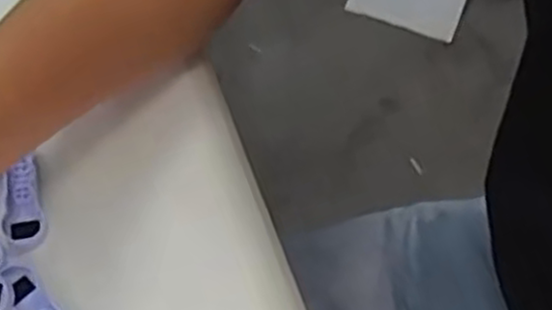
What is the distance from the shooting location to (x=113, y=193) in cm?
34.0

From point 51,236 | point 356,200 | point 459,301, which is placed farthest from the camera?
point 356,200

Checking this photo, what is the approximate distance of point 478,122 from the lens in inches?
46.68

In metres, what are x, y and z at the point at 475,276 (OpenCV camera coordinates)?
(0.126, 0.078, 0.496)

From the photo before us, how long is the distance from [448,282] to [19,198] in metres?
0.294

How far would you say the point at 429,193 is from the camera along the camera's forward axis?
1.166m

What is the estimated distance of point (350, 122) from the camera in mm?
1202

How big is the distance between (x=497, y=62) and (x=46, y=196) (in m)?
0.996

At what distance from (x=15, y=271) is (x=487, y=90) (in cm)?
100.8

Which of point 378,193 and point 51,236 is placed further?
point 378,193

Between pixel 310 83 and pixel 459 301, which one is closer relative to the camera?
pixel 459 301

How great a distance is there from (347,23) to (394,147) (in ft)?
0.703

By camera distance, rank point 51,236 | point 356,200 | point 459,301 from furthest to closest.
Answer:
point 356,200 → point 459,301 → point 51,236

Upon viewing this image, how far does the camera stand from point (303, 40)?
1.223 m

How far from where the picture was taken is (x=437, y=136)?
1.191 m

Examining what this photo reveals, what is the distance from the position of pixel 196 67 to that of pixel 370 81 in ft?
2.839

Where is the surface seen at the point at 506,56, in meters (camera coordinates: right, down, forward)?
(0.356, -0.154, 1.204)

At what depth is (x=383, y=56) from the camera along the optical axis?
4.013ft

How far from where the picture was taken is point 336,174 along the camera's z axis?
117.7cm

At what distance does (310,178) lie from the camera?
46.24 inches

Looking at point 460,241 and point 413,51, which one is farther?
point 413,51

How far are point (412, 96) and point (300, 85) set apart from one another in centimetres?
17.7

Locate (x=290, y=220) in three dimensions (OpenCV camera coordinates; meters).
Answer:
(0.022, 0.099, 1.142)
